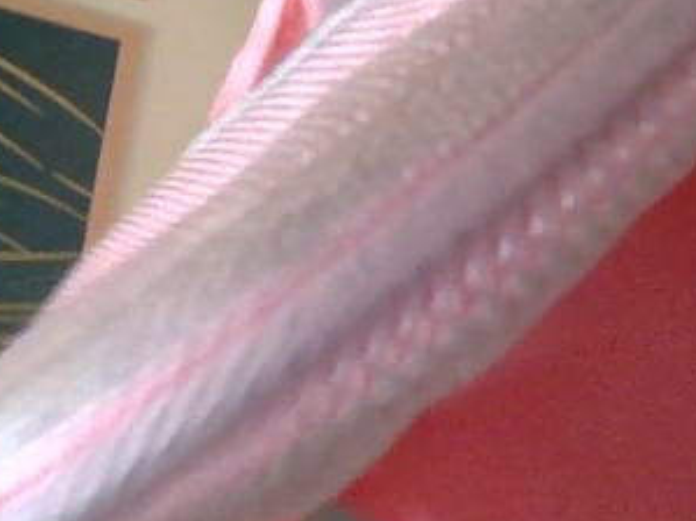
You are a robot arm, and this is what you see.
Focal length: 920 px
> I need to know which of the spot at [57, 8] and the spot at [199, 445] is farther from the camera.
the spot at [57, 8]
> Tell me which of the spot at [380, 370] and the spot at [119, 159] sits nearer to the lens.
the spot at [380, 370]
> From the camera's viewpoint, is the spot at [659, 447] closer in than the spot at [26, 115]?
yes
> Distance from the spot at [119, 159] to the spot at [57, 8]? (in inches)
roughly 4.2 inches
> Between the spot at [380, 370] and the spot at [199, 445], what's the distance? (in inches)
roughly 0.6 inches
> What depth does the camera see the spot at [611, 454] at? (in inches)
roughly 4.3 inches
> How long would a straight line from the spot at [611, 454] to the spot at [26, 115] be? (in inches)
roughly 23.2 inches
